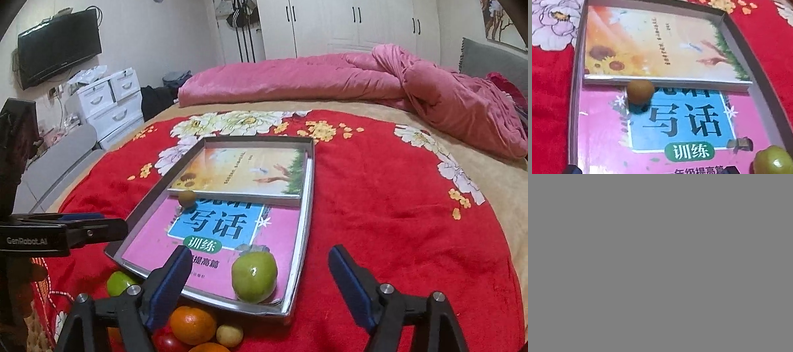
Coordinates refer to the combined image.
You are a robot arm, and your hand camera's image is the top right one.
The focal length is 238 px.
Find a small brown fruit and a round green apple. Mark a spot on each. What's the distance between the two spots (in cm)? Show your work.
Small brown fruit: pixel (641, 91), depth: about 22.5 cm
Round green apple: pixel (775, 169), depth: about 19.2 cm
Gap across the image: about 14.2 cm
Depth gap = 22.5 - 19.2 = 3.3 cm
Distance = sqrt(gap across the image^2 + depth gap^2) = sqrt(14.2^2 + 3.3^2) = 14.6 cm
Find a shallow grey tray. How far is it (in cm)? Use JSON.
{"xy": [769, 91], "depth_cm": 27.0}
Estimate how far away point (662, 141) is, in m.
0.22
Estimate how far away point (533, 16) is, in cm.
26.7
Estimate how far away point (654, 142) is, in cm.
21.7
